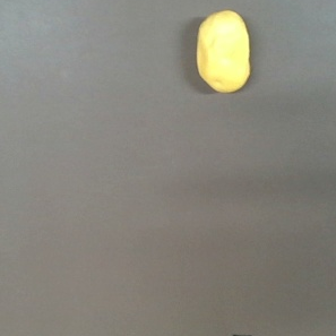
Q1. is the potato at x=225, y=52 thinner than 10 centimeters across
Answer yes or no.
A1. Yes

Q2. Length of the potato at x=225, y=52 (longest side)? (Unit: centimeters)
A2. 9.1 centimeters

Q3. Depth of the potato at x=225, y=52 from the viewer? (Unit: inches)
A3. 19.3 inches

